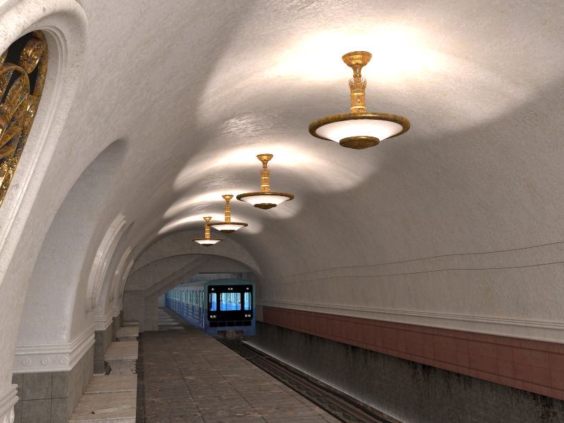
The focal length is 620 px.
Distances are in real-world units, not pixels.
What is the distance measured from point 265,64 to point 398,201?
516 cm

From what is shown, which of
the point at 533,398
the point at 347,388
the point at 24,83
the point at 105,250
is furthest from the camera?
the point at 347,388

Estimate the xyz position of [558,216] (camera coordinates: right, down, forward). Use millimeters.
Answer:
(3182, 53, 7049)

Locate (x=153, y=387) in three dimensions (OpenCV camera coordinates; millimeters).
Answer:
(-2250, 3097, 11059)

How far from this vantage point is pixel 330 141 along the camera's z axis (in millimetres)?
9605

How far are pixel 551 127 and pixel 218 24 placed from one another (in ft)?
12.5

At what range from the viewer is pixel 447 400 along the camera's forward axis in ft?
34.3

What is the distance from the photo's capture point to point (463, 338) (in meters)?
9.74

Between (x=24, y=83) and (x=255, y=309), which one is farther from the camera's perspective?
(x=255, y=309)

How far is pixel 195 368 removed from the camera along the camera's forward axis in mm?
13646

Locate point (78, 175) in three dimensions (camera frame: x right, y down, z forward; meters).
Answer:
(-1.22, -0.22, 3.78)

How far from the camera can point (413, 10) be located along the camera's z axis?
205 inches

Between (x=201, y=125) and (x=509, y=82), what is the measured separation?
340 centimetres

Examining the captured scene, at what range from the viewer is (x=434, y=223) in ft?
32.3

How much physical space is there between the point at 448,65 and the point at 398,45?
62cm

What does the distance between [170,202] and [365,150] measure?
5379 millimetres

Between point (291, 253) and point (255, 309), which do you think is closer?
point (291, 253)

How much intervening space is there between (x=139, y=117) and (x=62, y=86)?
2426 millimetres

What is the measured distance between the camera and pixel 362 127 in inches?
229

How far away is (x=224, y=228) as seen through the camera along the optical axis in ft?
50.1

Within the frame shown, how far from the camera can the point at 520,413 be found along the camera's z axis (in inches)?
331

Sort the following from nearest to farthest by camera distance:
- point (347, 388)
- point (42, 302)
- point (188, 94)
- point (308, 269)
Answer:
point (188, 94)
point (42, 302)
point (347, 388)
point (308, 269)

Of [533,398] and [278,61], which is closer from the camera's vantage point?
[278,61]
